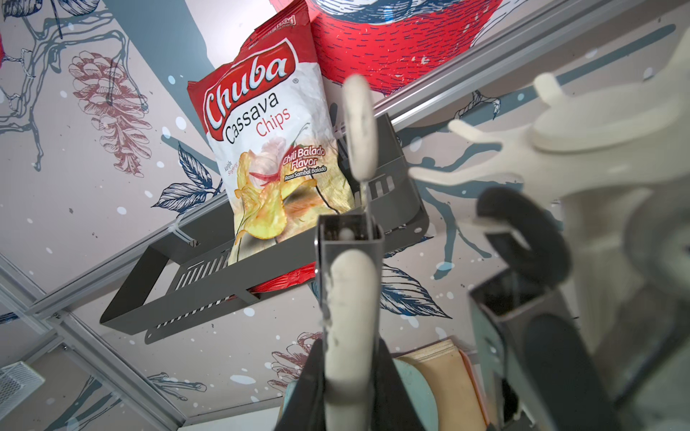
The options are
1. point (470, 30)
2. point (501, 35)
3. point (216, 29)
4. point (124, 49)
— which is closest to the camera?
point (501, 35)

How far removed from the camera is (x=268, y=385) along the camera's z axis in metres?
0.582

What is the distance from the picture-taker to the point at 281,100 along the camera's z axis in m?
0.240

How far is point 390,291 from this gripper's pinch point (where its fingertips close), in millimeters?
387

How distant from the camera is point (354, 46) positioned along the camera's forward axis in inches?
12.00

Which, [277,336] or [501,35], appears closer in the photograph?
[501,35]

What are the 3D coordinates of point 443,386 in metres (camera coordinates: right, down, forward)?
(0.159, 0.265, 0.396)

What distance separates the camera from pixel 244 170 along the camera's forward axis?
266mm

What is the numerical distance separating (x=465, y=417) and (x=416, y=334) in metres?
0.140

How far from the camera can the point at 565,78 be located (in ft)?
0.964

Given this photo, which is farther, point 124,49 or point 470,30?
point 124,49

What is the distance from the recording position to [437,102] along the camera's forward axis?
10.31 inches

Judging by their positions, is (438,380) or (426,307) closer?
(438,380)

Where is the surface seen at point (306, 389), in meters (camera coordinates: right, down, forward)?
(-0.011, 0.047, 0.069)

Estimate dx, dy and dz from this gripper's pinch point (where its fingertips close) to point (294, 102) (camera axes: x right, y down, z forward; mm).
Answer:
(-51, -151, 141)

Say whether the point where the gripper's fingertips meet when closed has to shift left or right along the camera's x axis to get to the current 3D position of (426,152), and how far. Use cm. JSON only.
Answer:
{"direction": "right", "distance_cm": 11.6}

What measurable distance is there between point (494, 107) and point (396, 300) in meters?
0.337

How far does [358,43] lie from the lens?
30.3 centimetres

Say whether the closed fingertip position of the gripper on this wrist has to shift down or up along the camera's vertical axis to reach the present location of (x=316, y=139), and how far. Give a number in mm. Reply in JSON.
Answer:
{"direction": "up", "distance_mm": 116}

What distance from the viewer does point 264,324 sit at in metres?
0.526

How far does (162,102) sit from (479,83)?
42.9 cm

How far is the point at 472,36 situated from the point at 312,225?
10.96 inches

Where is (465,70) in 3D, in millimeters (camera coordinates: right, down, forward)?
(121, -134, 245)

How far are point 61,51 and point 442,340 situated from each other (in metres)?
0.748

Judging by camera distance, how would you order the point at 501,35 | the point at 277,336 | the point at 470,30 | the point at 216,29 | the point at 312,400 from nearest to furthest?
the point at 312,400 < the point at 501,35 < the point at 470,30 < the point at 216,29 < the point at 277,336

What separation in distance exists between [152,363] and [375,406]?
78.2 centimetres

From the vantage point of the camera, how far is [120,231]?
0.460m
